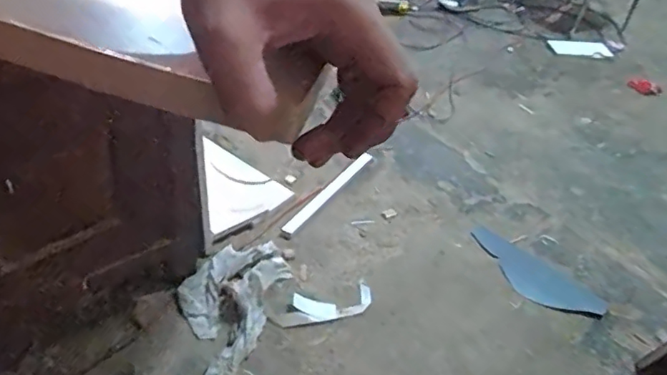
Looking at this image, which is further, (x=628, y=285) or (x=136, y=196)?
(x=628, y=285)

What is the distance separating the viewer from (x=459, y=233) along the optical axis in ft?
4.748

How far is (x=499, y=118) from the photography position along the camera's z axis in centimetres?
202.0

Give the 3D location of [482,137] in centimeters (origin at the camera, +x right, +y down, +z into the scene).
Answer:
(51.3, -17.4, 190.5)

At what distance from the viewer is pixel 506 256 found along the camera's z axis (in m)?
1.400

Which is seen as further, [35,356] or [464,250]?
[464,250]

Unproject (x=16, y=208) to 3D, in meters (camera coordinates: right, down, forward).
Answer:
(-0.478, 0.032, 0.832)

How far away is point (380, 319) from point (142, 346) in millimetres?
491

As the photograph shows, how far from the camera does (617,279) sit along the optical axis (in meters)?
1.397

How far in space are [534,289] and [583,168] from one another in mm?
662

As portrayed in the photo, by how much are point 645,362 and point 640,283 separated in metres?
0.266

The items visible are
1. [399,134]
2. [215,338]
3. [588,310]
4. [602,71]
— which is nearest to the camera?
[215,338]

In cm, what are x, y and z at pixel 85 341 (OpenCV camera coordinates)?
(-46.3, 28.8, 103.1)

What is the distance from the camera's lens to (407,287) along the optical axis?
50.69 inches

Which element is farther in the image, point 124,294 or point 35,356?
point 124,294

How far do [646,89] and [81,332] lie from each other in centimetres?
240.7

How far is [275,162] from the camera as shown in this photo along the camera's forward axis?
1.560 m

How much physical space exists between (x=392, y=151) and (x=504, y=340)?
71.8 centimetres

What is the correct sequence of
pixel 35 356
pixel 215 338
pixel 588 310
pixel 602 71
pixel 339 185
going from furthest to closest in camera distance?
pixel 602 71 → pixel 339 185 → pixel 588 310 → pixel 215 338 → pixel 35 356

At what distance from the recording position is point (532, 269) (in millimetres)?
1380

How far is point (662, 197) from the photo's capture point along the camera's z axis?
175.0 cm

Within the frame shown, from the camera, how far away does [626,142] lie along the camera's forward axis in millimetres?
2031

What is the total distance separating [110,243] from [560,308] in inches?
39.55
